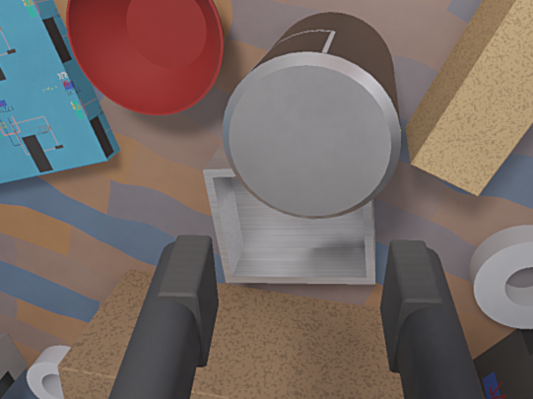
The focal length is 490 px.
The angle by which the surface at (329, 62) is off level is 45°.
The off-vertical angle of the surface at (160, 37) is 90°.
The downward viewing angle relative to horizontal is 58°.
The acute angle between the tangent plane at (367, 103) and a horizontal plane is 0°.
